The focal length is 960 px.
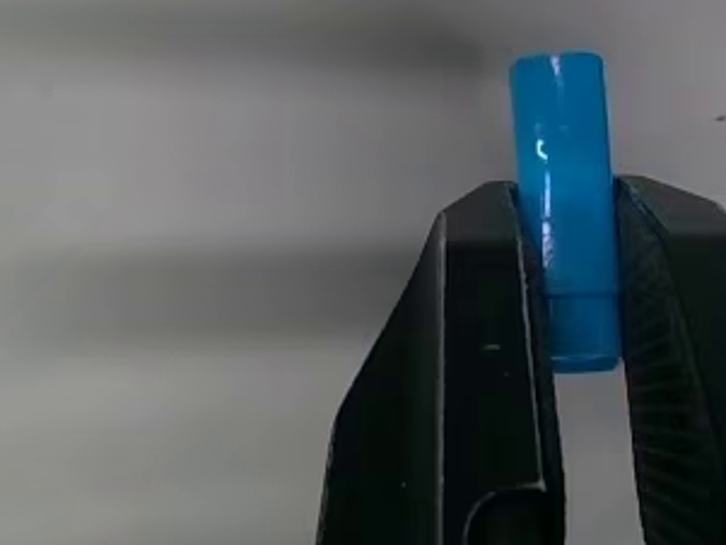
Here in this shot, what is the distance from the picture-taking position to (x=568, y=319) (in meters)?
0.09

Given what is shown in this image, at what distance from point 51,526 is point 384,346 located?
8.2cm

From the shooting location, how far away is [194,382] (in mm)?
145

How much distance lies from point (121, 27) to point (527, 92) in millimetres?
82

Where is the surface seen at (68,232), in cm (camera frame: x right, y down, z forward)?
(-4.4, -0.6, 14.5)

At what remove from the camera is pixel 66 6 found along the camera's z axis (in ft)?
0.49

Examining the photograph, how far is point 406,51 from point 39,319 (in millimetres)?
77

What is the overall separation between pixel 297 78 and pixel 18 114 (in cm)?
4.5

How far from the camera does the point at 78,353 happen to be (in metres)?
0.14

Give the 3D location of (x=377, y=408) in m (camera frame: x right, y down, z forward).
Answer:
(0.001, 0.009, 0.069)

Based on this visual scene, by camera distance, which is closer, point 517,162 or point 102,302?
point 517,162

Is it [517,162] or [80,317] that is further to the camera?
[80,317]

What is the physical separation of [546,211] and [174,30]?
0.283 ft

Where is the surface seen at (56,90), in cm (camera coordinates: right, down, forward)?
(-4.7, -2.8, 14.8)

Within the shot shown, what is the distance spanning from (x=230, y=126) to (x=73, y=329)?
0.04 m

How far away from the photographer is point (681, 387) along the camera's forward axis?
68mm

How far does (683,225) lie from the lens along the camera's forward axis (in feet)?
0.26

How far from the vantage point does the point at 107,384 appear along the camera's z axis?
0.466 ft

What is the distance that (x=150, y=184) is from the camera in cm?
15.0

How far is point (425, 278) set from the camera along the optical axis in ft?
0.26
